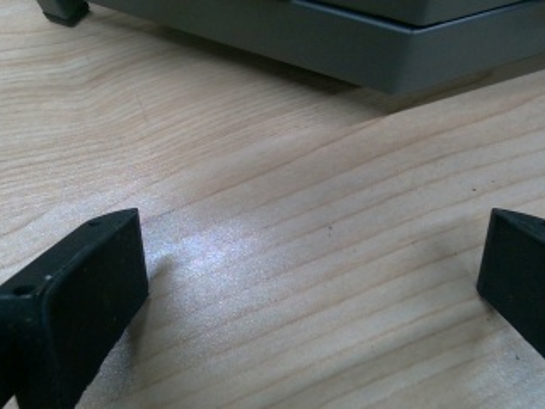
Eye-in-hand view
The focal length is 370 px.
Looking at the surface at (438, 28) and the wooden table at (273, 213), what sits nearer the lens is the surface at (438, 28).
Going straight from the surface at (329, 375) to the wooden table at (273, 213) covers 1.8 in.
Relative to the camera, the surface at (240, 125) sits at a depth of 4.9 in.
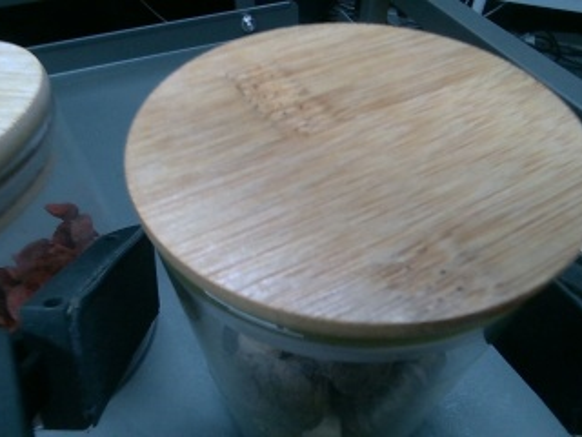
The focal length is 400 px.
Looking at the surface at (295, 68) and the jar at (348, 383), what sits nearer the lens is the jar at (348, 383).
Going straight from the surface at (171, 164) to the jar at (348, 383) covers 1.4 in.
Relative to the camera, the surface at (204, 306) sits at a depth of 1.8 in.
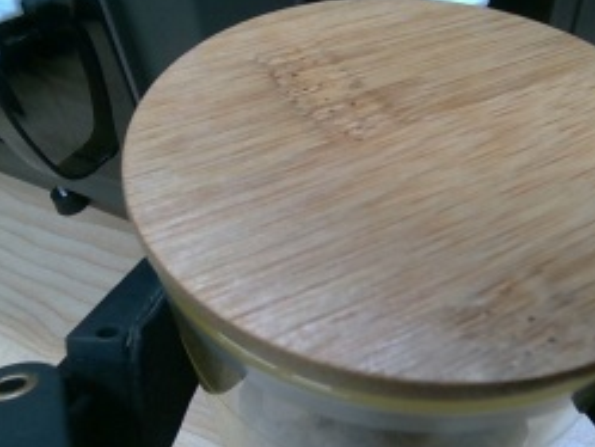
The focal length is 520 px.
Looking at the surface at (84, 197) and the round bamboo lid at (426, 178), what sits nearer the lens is the round bamboo lid at (426, 178).
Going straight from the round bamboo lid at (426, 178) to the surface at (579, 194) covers 0.7 in.
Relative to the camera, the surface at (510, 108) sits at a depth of 2.8 in.
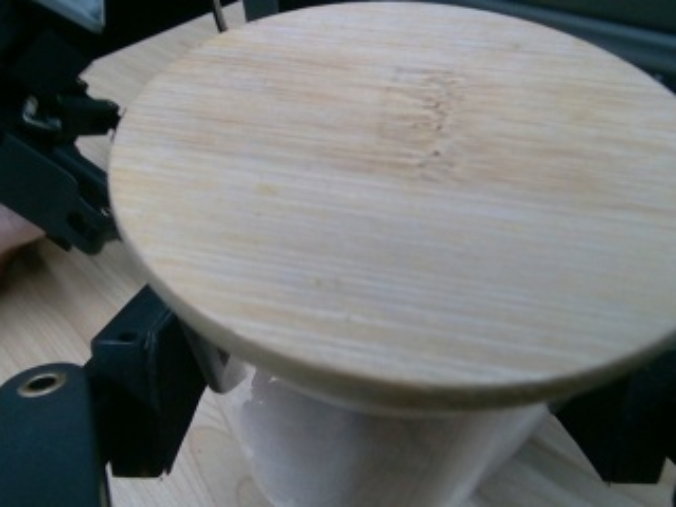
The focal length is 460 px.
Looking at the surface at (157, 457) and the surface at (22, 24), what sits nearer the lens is the surface at (157, 457).
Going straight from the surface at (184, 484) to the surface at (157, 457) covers 4.4 in.
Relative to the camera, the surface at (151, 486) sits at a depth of 6.5 in.
